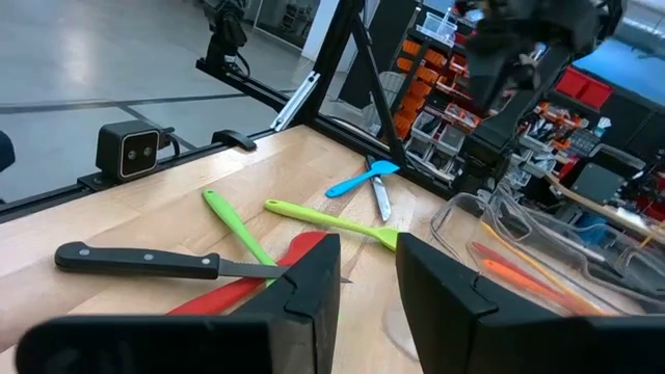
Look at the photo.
### Which vertical rule-of-thirds line is the handle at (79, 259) nearer to: left or right?
(A) left (B) right
(A) left

### After exchanging the two side halves of this picture, would the left half contain the handle?
(A) yes (B) no
(B) no

